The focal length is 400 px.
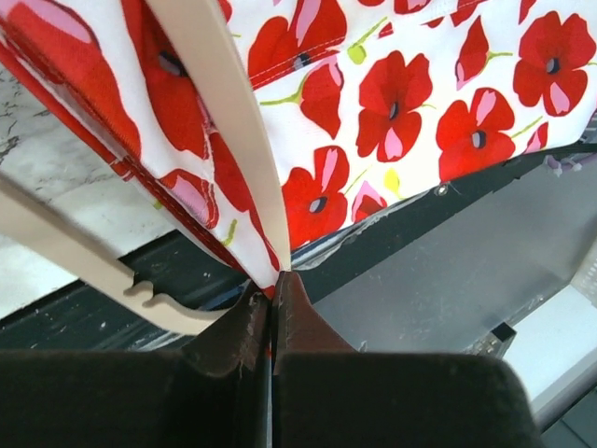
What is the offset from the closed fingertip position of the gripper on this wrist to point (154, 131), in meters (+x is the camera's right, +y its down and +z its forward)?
(-0.042, -0.052, -0.011)

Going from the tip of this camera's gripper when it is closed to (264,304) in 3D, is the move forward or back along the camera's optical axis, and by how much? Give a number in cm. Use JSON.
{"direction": "back", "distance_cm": 4.0}

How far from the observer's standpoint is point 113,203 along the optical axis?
0.173 meters

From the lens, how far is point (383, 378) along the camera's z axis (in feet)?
0.106

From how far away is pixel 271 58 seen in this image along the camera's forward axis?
0.527 ft

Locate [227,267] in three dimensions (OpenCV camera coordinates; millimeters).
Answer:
(-42, 26, 237)

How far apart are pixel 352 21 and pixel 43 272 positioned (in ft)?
0.564

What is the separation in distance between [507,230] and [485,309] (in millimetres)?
189

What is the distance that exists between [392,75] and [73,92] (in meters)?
0.141

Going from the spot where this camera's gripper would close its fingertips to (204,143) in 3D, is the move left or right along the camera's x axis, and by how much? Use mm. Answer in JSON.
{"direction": "left", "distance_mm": 28}

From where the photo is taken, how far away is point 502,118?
254 millimetres

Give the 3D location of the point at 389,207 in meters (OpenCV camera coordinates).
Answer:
(0.064, -0.011, 0.284)

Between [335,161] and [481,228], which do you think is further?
[481,228]

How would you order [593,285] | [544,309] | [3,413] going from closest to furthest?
[3,413]
[593,285]
[544,309]

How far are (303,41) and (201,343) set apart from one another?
13.0cm

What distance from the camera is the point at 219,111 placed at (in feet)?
0.430

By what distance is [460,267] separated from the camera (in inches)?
16.79

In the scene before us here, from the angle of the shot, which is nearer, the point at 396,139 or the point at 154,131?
the point at 154,131

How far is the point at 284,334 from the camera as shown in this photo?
86 mm

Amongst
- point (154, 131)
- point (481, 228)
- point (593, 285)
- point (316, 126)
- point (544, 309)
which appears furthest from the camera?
point (544, 309)

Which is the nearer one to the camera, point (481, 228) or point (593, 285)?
point (481, 228)

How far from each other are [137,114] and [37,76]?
0.100 feet

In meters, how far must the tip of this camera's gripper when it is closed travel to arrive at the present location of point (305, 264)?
0.121

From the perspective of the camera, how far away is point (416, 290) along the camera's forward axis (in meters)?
0.401

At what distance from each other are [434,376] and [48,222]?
0.166 m

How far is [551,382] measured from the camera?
1955 millimetres

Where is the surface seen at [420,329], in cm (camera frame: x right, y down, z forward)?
(14.6, 12.7, 48.2)
